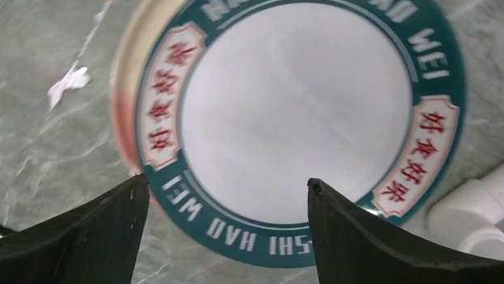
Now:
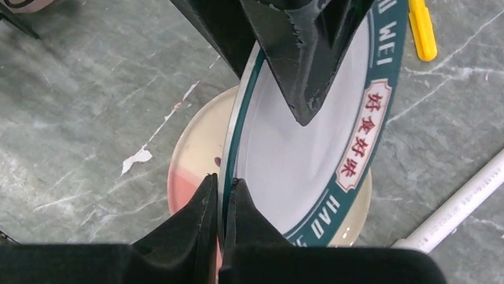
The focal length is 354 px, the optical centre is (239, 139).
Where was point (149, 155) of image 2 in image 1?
[84, 77]
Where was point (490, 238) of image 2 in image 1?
out of view
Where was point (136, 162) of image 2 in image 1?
[68, 90]
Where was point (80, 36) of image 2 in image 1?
out of view
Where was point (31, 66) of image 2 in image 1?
out of view
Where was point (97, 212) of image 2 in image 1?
[32, 159]
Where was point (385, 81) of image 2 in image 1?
moved
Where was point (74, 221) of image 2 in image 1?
[6, 171]
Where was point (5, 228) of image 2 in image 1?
out of view
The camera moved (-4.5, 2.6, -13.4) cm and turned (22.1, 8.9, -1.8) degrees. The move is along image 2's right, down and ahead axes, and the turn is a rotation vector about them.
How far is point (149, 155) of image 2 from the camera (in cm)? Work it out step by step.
In image 1: (84, 77)
Lens distortion: small
Without the rotation = (84, 77) rotated by (-22.1, -8.9, 1.8) degrees = (12, 210)
Disparity in x = 12 - 149 = -137 px
Pixels from centre = 12 - 239 = -227 px
Depth = (focal length * move right - pixels from centre * move ahead) / disparity = (354 * (-4.5) - (-227) * (-13.4)) / (-137) = (-1593 - 3041.8) / (-137) = -4634.8 / (-137) = 33.8 cm
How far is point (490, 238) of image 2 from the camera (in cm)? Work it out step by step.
In image 1: out of view, so can't triangulate
Depth by eye ~ 42.4 cm
